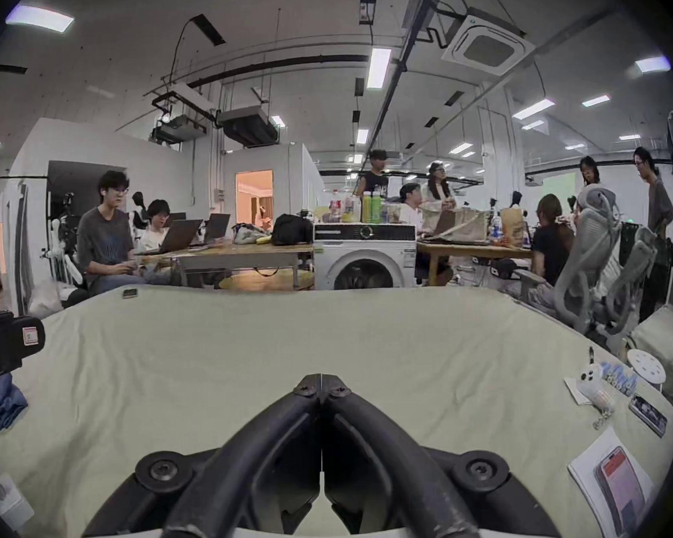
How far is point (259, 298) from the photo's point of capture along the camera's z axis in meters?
0.845

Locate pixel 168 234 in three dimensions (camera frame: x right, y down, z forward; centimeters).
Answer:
(-87.0, -19.1, 97.5)

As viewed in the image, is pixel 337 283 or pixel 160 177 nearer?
pixel 337 283

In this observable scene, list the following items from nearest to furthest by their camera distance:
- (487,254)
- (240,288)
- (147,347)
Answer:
(147,347), (487,254), (240,288)

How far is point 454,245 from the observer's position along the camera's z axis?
49.72 inches

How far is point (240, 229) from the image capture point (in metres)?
1.308

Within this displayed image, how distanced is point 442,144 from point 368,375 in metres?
9.044

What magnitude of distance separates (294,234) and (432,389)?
100.8 centimetres

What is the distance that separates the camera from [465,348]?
0.464m

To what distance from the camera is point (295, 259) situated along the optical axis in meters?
1.304

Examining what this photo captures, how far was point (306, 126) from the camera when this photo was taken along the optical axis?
23.394ft

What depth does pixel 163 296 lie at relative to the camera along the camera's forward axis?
80.2 cm

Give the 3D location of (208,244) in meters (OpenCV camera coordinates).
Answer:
(-0.795, -0.160, 1.273)

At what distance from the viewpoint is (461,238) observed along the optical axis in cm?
125.7

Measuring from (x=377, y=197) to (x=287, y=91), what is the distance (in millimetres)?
6561

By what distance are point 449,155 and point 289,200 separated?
593.7 centimetres

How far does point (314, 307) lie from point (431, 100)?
8207 mm

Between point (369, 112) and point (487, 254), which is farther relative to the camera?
point (369, 112)

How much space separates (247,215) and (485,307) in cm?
662.7

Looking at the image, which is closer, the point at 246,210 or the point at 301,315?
the point at 301,315

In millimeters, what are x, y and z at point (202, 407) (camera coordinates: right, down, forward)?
(-212, 222, 280)

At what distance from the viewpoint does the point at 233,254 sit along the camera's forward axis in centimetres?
103.0

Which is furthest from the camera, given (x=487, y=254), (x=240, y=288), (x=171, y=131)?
(x=171, y=131)
